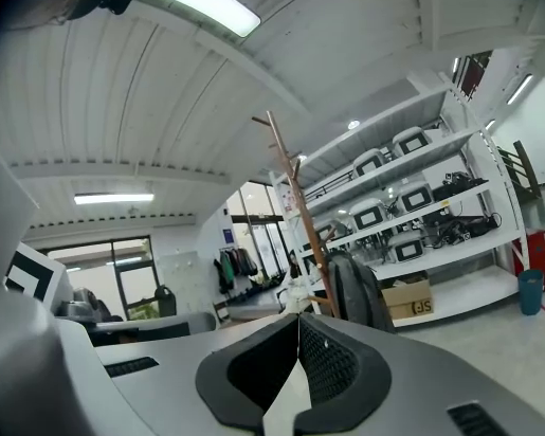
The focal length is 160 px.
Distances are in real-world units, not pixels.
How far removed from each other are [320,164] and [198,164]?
6.436 ft

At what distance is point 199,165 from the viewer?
2.57 m

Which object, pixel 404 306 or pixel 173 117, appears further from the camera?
pixel 173 117

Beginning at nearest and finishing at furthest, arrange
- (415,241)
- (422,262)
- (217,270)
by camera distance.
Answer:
(422,262)
(415,241)
(217,270)

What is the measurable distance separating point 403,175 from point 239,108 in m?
2.00

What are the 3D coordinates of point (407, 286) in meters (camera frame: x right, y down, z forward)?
(1.020, 0.504, 0.886)

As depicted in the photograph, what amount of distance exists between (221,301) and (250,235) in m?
2.70

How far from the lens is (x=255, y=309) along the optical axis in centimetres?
290.8

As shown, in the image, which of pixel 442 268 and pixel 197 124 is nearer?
pixel 442 268

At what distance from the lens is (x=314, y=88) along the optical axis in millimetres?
1742

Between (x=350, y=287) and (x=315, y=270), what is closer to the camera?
(x=350, y=287)

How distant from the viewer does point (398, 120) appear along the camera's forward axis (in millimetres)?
1062

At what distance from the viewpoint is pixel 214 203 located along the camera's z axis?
3695mm

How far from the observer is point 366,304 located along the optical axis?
35.5 cm

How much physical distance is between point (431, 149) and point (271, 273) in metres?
5.95

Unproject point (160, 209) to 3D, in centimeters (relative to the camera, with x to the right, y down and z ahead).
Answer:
(-254.7, -24.9, 335.7)

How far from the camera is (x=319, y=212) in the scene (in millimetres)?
1817

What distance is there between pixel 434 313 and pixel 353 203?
1333 mm

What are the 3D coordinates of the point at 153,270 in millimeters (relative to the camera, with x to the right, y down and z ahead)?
(-2850, 1154, 3310)

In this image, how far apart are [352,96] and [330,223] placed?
170.1 cm

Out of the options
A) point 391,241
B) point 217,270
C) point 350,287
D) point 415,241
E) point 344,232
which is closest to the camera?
point 350,287

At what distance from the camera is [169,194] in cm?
302.1

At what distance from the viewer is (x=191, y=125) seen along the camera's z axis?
180.9cm
